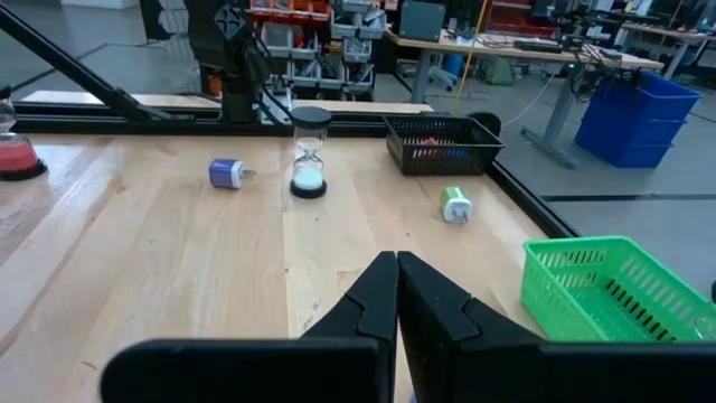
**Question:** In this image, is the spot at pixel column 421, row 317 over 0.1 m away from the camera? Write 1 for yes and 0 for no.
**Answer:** 0

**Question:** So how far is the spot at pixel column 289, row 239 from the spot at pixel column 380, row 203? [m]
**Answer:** 0.128 m

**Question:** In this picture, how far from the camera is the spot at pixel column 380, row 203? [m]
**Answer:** 0.445 m

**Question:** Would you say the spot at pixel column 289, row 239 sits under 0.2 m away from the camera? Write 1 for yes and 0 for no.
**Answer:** 0

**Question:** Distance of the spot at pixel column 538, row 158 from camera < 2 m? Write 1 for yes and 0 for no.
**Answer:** 0

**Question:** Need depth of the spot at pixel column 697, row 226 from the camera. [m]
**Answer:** 2.108 m

